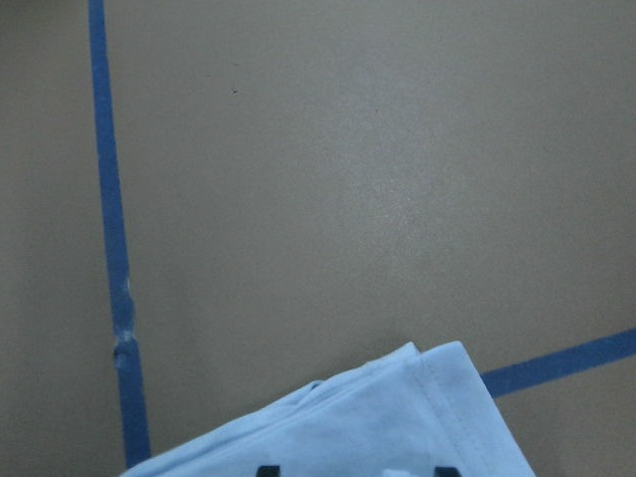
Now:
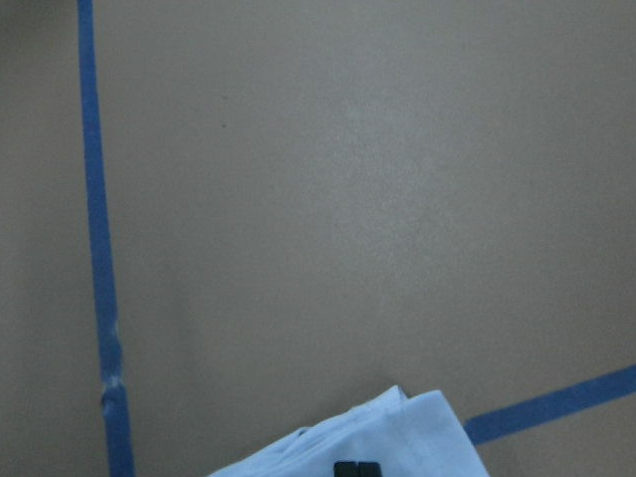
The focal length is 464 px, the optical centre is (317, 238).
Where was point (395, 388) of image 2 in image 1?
[410, 343]
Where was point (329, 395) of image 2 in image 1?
[341, 350]
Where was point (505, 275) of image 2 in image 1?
[518, 237]
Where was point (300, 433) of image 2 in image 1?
[314, 386]
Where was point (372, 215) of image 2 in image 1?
[384, 179]
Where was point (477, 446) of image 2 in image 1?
[494, 399]
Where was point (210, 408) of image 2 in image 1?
[222, 362]
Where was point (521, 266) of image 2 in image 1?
[534, 228]
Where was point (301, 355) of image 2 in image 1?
[313, 312]
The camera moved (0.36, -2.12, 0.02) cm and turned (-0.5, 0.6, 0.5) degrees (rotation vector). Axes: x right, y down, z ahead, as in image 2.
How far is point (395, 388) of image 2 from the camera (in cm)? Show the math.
Same point in image 1: (410, 343)
Lens distortion: small
With the camera's turn undone = (410, 343) rotated by (0.5, -0.6, -0.5) degrees = (406, 338)
Parallax in y = 338 - 388 = -50 px
Pixels from centre = 338 - 238 = 100 px
Depth = (focal length × move down - pixels from centre × move ahead) / parallax = (464 × (-2.12) - 100 × 0.02) / (-50) = (-983.68 - 2) / (-50) = -985.68 / (-50) = 19.7 cm
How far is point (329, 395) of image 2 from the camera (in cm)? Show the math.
Same point in image 1: (341, 350)
Lens distortion: small
With the camera's turn undone = (341, 350) rotated by (0.5, -0.6, -0.5) degrees = (337, 345)
Parallax in y = 345 - 395 = -50 px
Pixels from centre = 345 - 238 = 107 px
Depth = (focal length × move down - pixels from centre × move ahead) / parallax = (464 × (-2.12) - 107 × 0.02) / (-50) = (-983.68 - 2.14) / (-50) = -985.82 / (-50) = 19.7 cm
